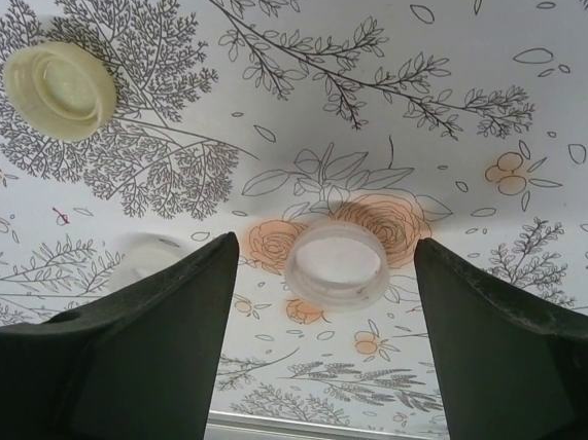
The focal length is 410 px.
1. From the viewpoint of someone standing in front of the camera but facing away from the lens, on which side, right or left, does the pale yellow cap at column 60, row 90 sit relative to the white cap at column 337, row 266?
left
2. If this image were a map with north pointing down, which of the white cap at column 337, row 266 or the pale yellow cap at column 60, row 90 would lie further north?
the white cap
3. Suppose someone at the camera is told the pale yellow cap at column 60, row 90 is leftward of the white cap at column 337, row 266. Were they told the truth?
yes
